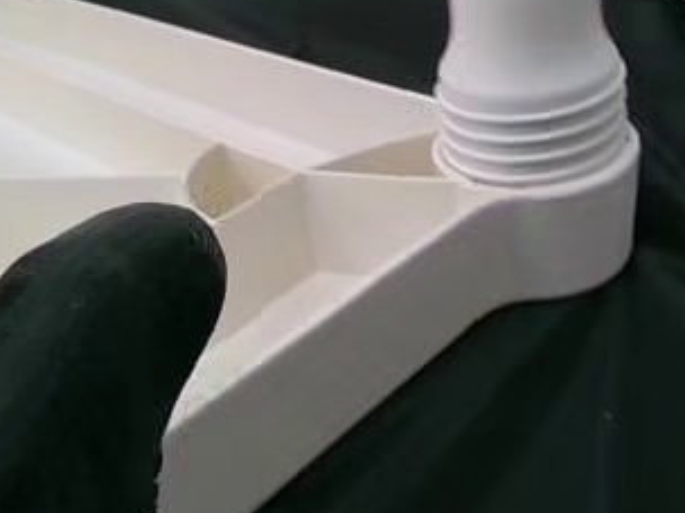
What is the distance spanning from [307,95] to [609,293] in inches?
4.58

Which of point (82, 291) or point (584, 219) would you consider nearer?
point (82, 291)

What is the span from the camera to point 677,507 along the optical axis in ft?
0.594

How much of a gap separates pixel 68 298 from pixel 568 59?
0.166 metres

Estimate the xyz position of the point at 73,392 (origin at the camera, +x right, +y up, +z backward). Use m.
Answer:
(-0.020, -0.010, -0.071)

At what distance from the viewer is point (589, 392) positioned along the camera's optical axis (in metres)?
0.214

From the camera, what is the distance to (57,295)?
78mm

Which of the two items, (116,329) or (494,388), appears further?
(494,388)

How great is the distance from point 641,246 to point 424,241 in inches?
3.01

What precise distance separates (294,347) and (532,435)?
58mm

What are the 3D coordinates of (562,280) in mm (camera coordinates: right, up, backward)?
(57, -6, -236)

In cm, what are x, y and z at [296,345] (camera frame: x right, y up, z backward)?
(-0.9, -1.8, -19.0)

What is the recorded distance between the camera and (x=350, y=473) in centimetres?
20.5

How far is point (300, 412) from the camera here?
198 millimetres

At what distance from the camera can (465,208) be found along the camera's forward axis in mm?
224

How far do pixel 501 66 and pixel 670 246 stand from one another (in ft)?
0.244

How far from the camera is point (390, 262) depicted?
8.07 inches

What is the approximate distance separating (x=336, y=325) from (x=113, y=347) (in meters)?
0.122

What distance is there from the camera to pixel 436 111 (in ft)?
0.838

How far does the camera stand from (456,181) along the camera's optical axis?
0.772 feet
